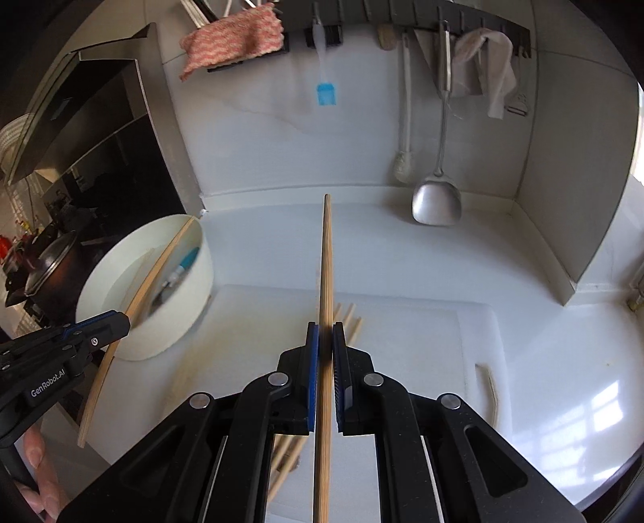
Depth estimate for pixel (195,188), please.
51.8 centimetres from the camera.
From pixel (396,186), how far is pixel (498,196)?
24.3 centimetres
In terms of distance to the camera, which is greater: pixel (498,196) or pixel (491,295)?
My answer is pixel (498,196).
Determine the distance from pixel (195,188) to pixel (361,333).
About 50.8 centimetres apart.
